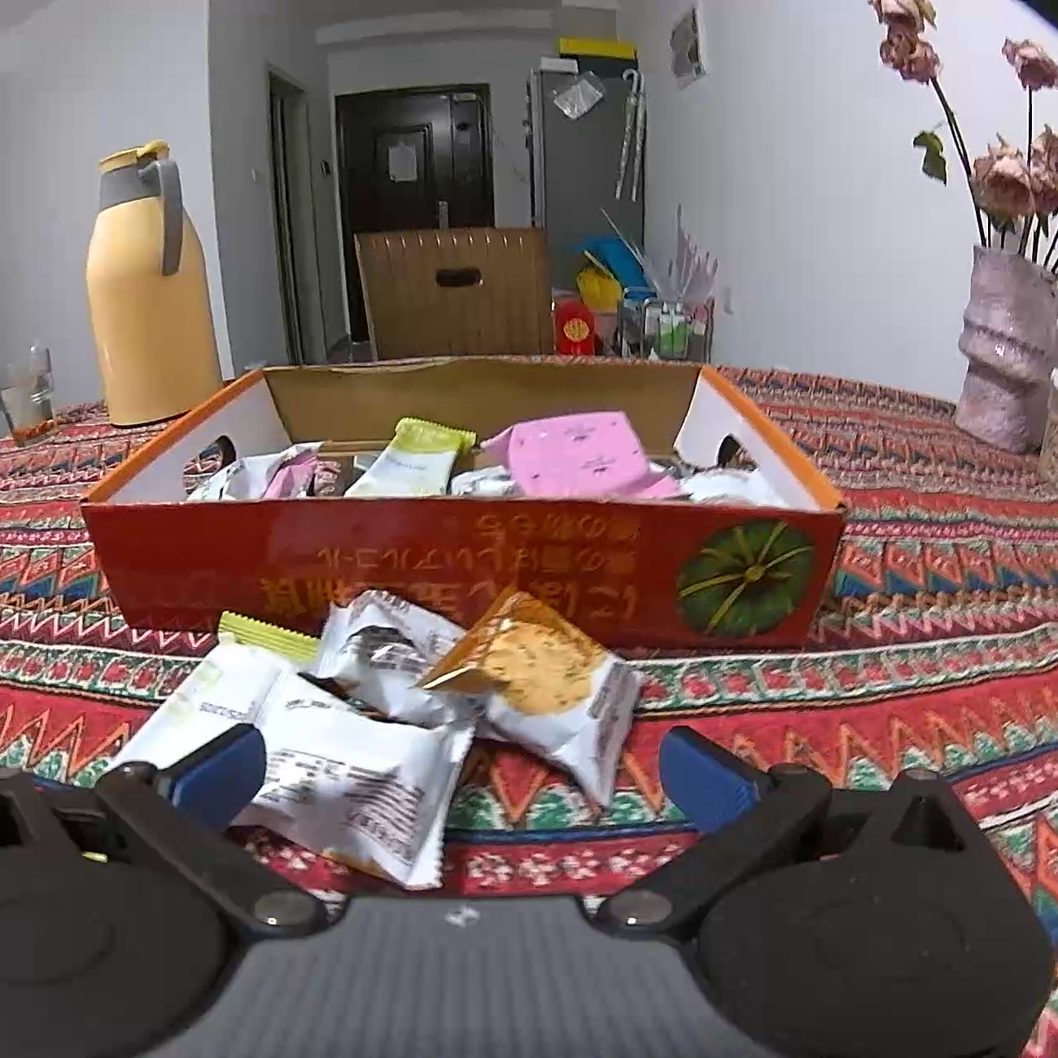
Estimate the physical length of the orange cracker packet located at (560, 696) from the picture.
6.5 centimeters
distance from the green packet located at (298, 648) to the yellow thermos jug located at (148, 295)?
49.3 centimeters
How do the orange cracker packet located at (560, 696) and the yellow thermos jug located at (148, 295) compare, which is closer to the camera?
The orange cracker packet
